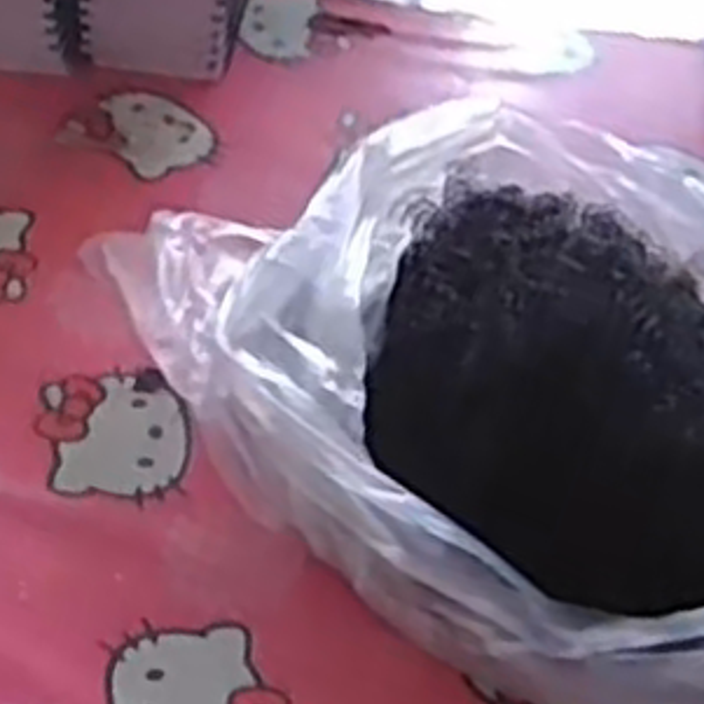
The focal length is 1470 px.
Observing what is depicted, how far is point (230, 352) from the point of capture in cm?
65.8

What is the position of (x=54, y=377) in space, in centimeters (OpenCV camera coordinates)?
(-15.2, 1.3, 75.0)

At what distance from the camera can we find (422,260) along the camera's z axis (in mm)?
707

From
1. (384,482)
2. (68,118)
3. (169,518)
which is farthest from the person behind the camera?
(68,118)

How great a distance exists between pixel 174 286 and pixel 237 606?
160 millimetres

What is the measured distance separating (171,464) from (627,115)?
1.358 ft

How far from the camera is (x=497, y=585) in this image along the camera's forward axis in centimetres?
58.1

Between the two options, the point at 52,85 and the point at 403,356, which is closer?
the point at 403,356

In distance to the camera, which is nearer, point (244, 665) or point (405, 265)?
point (244, 665)

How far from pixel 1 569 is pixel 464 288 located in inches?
9.82

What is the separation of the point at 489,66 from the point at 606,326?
0.37m

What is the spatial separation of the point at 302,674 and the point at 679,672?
16.1cm

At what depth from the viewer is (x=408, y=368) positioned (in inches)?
25.66

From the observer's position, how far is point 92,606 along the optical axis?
65.1cm

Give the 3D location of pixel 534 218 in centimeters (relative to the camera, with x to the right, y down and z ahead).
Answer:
(9.0, -6.6, 74.2)

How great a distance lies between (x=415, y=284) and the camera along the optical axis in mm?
696

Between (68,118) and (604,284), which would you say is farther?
(68,118)

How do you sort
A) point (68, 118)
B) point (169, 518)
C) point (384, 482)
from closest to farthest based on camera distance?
1. point (384, 482)
2. point (169, 518)
3. point (68, 118)

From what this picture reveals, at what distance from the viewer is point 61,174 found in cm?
85.8

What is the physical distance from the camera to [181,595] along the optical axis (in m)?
0.66

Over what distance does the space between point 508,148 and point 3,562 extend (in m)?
0.35

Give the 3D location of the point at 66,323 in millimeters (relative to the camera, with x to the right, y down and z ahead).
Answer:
(-150, -15, 775)

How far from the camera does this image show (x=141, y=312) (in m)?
0.73
